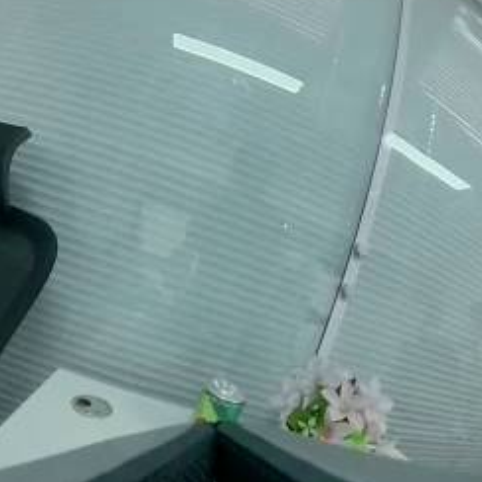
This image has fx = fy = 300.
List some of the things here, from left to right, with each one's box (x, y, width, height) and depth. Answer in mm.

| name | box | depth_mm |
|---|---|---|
| green can | [194, 377, 51, 48] | 399 |
| pink flower bouquet | [273, 358, 132, 102] | 370 |

